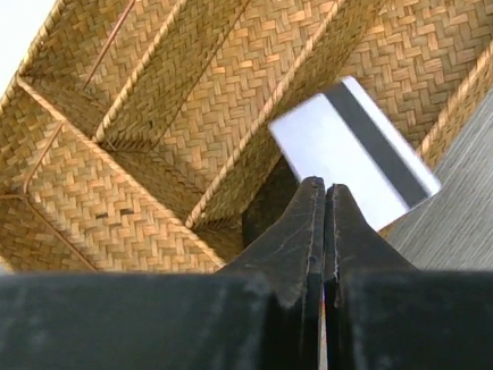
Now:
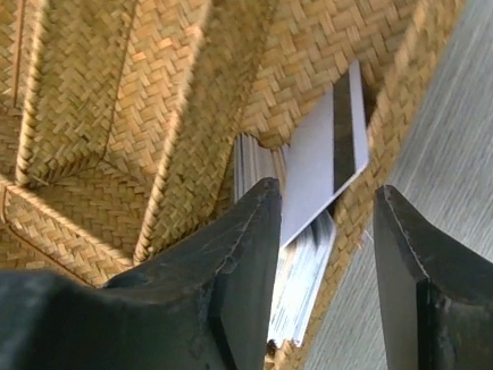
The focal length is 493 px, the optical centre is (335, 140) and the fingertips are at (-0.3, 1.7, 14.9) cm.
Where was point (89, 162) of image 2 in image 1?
[143, 147]
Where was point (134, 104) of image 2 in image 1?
[200, 108]
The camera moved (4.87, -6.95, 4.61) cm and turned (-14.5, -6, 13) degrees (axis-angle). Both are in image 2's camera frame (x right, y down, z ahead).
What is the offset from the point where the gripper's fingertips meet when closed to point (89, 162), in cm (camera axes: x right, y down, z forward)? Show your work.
Match in image 1: (143, 147)
Lens distortion: small
Corrected for the turn = (143, 147) rotated by (14.5, 6, -13) degrees = (190, 60)
Parallax in y = 60 - 162 = -102 px
Pixels from centre = 60 - 140 = -80 px
Depth = (focal length · move down - pixels from centre · move ahead) / parallax = (493 · (-6.95) - (-80) · 4.61) / (-102) = (-3426.35 - (-368.8)) / (-102) = -3057.55 / (-102) = 30.0 cm
Right of the camera = (x - centre x) · depth / focal length = (89 - 335) · 30.0 / 493 = -15.0 cm
Down from the camera = (y - centre y) · depth / focal length = (162 - 140) · 30.0 / 493 = 1.3 cm
Offset = (right, down, depth) - fingertips = (-15.0, 1.3, 30.0) - (-0.3, 1.7, 14.9) = (-14.7, -0.4, 15.1) cm
Between the fingers? no
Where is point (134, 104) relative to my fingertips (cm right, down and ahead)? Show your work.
Match in image 1: (200, 108)
Lens distortion: small
Corrected for the turn = (200, 108) rotated by (14.5, 6, -13) degrees = (231, 8)
Parallax in x = 231 - 134 = 97 px
Pixels from centre = 231 - 335 = -104 px
Depth = (focal length · move right - pixels from centre · move ahead) / parallax = (493 · 4.87 - (-104) · 4.61) / 97 = (2400.91 - (-479.44)) / 97 = 2880.35 / 97 = 29.7 cm
Right of the camera = (x - centre x) · depth / focal length = (134 - 335) · 29.7 / 493 = -12.1 cm
Down from the camera = (y - centre y) · depth / focal length = (104 - 140) · 29.7 / 493 = -2.2 cm
Offset = (right, down, depth) - fingertips = (-12.1, -2.2, 29.7) - (-0.3, 1.7, 14.9) = (-11.8, -3.9, 14.8) cm
Between the fingers? no
